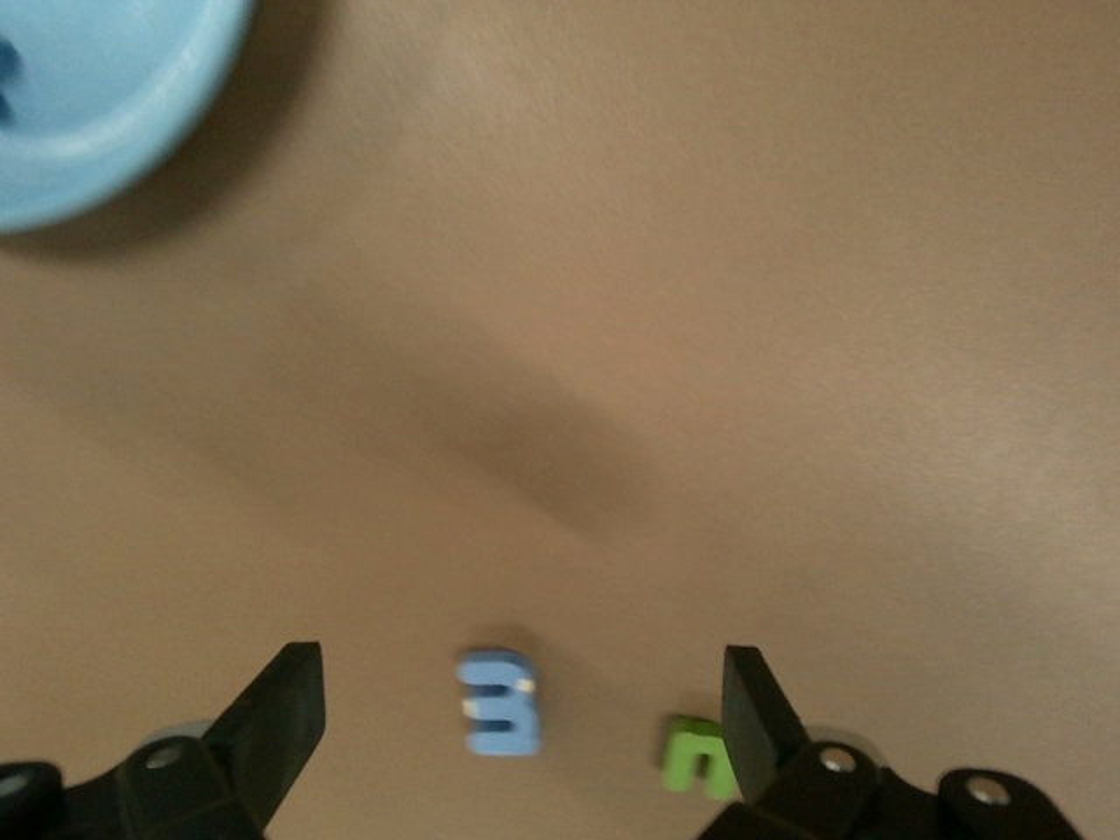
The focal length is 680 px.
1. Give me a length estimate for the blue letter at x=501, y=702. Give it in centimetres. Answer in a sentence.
The estimate for the length of the blue letter at x=501, y=702 is 3.9 centimetres.
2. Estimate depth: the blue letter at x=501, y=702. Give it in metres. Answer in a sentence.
The distance from the camera to the blue letter at x=501, y=702 is 0.231 metres.
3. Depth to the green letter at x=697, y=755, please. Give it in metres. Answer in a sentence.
Measured from the camera, the green letter at x=697, y=755 is 0.227 metres away.
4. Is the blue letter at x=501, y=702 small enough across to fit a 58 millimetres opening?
Yes.
